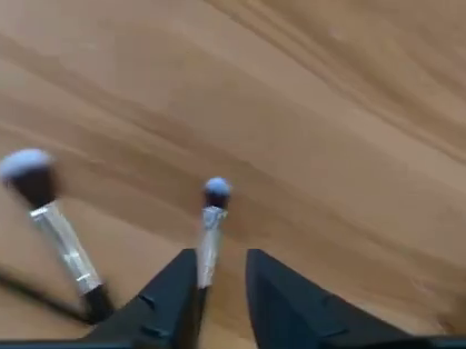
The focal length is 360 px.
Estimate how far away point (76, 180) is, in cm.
17.2
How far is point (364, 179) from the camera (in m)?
0.184
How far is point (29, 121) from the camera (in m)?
0.164
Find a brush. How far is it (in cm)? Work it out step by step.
Location: (26, 172)
Endpoints: (15, 152), (111, 300)
Size in pixels = √((111 - 15)² + (300 - 152)²) = 176 px
Real size ≈ 8.6 cm
Distance from the camera = focal length × real size / size in pixels = 360 × 8.6 / 176 = 17.6 cm
